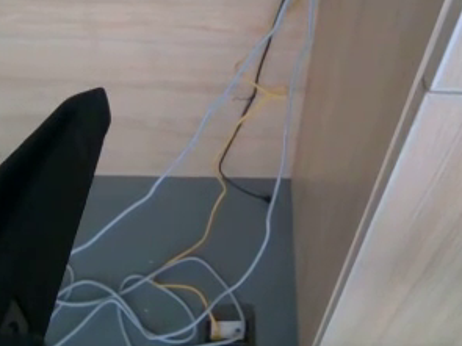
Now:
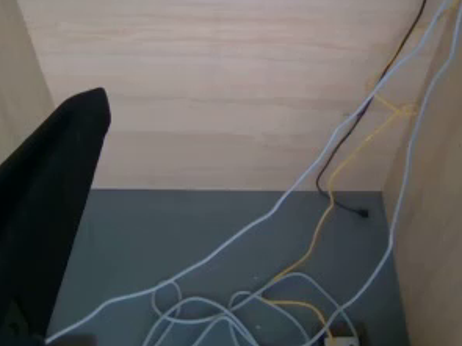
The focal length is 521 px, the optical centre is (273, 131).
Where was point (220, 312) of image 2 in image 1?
[108, 295]
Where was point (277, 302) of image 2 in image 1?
[168, 286]
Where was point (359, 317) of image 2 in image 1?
[247, 300]
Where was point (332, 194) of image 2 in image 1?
[238, 180]
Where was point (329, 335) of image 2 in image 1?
[212, 319]
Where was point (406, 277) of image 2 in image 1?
[296, 262]
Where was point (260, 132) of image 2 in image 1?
[155, 116]
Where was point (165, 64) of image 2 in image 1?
[43, 47]
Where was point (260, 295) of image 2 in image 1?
[152, 278]
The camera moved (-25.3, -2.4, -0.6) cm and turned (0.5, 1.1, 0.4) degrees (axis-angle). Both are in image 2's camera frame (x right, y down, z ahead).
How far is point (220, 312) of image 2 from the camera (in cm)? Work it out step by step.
Match in image 1: (108, 295)
Lens distortion: small
Without the rotation = (108, 295) rotated by (-0.5, -1.1, -0.4) degrees = (98, 302)
Parallax in x = 98 - 220 = -122 px
Pixels from centre = 98 - 273 = -175 px
Depth = (focal length * move right - pixels from centre * move ahead) / parallax = (521 * (-25.3) - (-175) * (-0.6)) / (-122) = (-13181.3 - 105) / (-122) = -13286.3 / (-122) = 108.9 cm
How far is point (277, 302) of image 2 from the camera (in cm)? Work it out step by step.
Match in image 1: (168, 286)
Lens distortion: small
Without the rotation = (168, 286) rotated by (-0.5, -1.1, -0.4) degrees = (158, 292)
Parallax in x = 158 - 277 = -119 px
Pixels from centre = 158 - 273 = -115 px
Depth = (focal length * move right - pixels from centre * move ahead) / parallax = (521 * (-25.3) - (-115) * (-0.6)) / (-119) = (-13181.3 - 69) / (-119) = -13250.3 / (-119) = 111.3 cm
